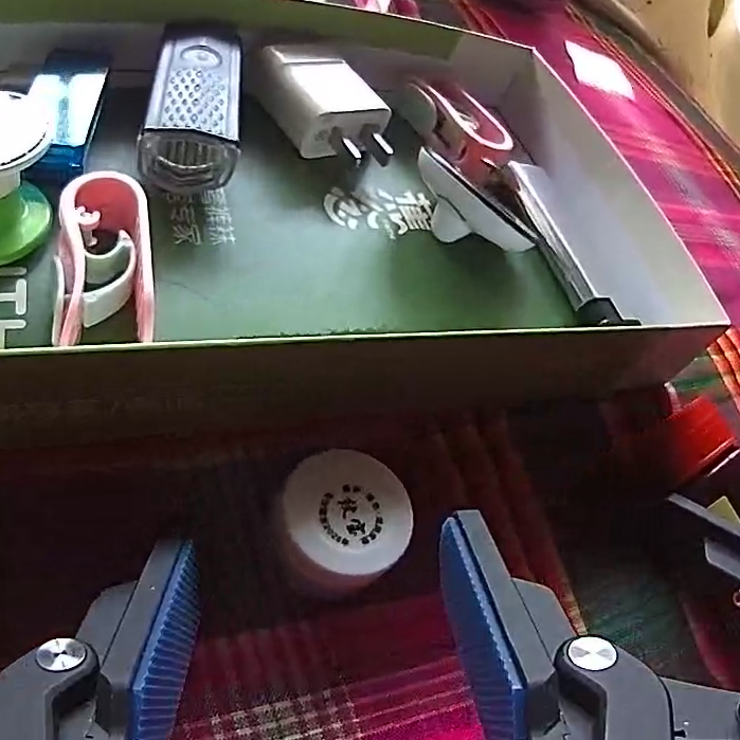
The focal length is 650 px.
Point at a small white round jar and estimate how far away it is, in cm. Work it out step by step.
Position in the image: (347, 520)
Edges: (275, 549), (405, 490)
Size in pixels = √((405 − 275)² + (549 − 490)²) = 143 px
True size ≈ 2.8 cm
Depth = focal length × true size ÷ size in pixels = 650 × 2.8 ÷ 143 = 12.7 cm
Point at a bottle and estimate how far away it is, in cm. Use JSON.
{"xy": [702, 430], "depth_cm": 15.4}
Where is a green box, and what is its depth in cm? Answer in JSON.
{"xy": [215, 382], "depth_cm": 12.1}
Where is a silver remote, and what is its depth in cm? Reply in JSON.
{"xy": [188, 107], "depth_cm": 16.7}
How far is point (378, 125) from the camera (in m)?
0.21
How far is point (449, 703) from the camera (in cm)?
12.3
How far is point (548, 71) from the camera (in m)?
0.24
